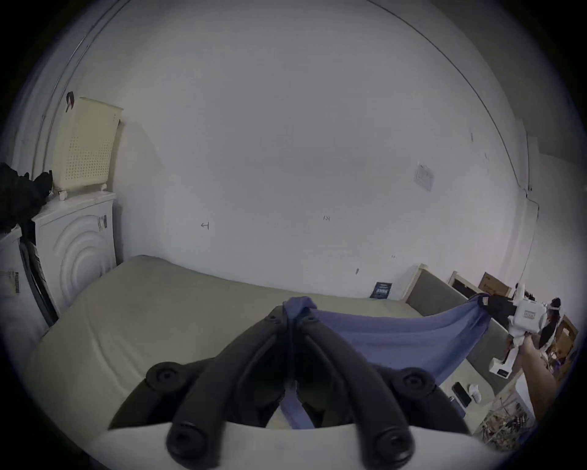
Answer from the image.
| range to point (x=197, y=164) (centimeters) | 75 |
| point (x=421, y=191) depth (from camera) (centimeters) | 101 |
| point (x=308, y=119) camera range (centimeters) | 77 |
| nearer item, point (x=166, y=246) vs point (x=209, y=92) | point (x=209, y=92) |
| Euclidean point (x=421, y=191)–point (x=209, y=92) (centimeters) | 148 |
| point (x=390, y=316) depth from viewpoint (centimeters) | 94 |
